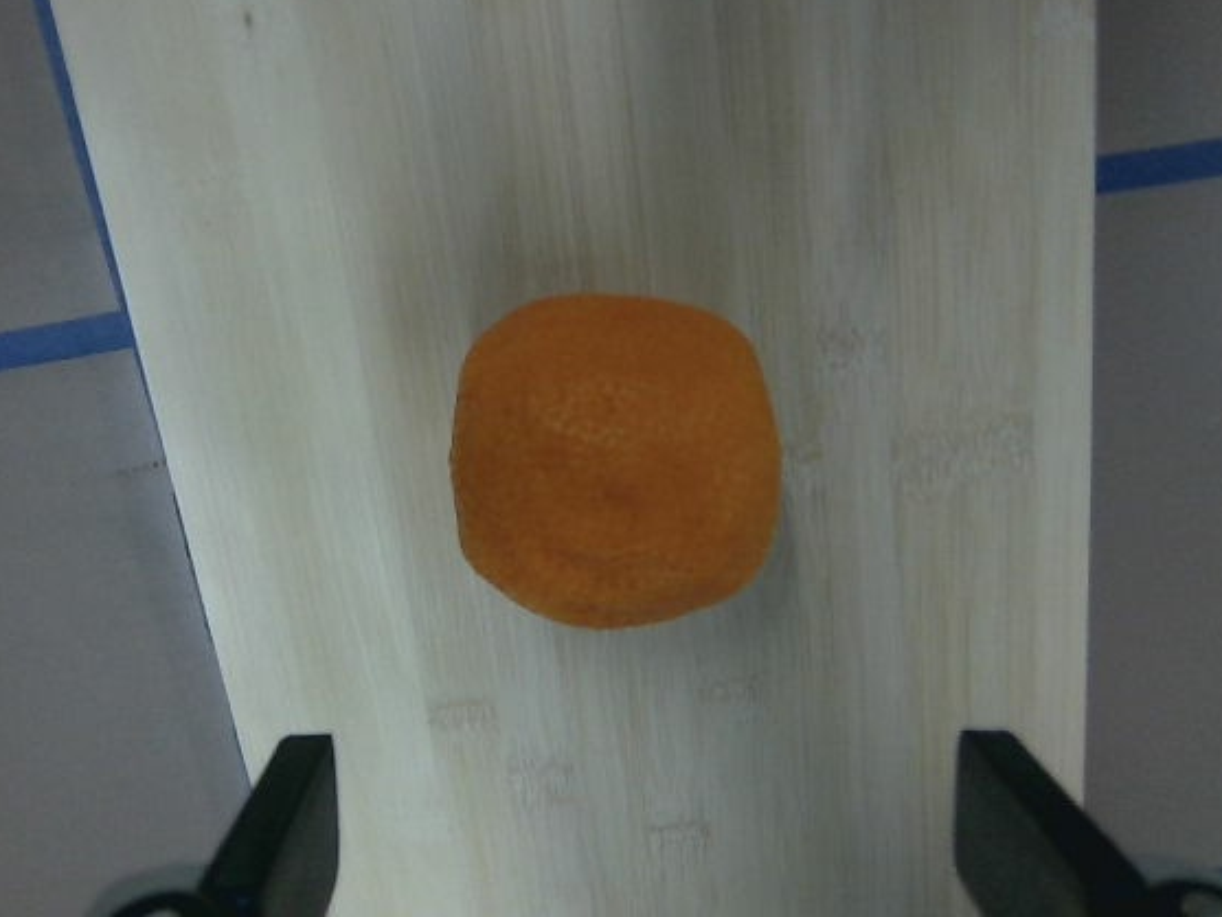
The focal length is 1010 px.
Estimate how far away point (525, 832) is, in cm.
29.3
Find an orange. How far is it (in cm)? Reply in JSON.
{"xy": [613, 446], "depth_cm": 19.2}
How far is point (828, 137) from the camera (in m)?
0.239
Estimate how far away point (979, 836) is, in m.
0.139
